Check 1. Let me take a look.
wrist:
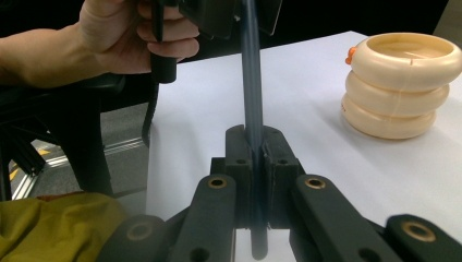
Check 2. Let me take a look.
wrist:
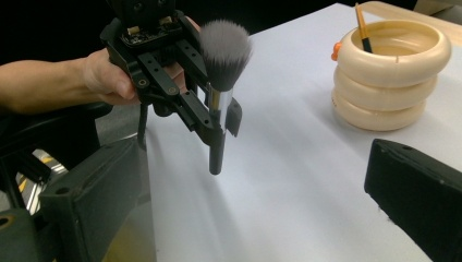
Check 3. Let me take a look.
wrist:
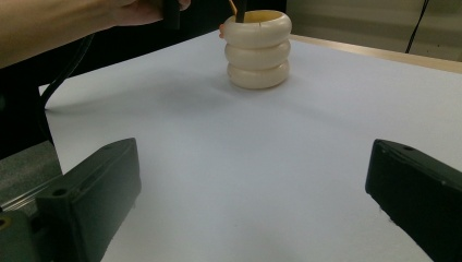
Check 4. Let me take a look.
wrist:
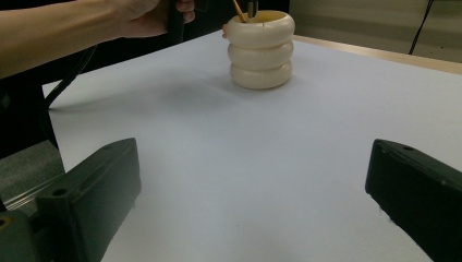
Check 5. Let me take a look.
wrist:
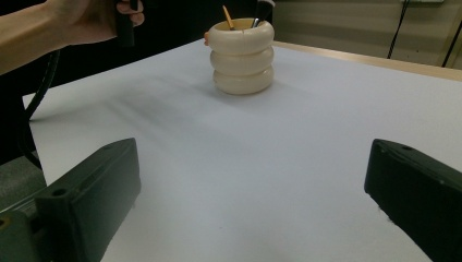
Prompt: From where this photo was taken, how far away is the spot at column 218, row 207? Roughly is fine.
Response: 0.21 meters

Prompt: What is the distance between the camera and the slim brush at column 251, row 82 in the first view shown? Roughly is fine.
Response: 0.09 meters

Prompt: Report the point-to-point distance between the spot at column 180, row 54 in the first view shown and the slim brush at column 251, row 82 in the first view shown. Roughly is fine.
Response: 0.13 meters

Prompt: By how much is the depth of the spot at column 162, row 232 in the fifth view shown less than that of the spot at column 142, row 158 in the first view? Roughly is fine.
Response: 1.19 meters

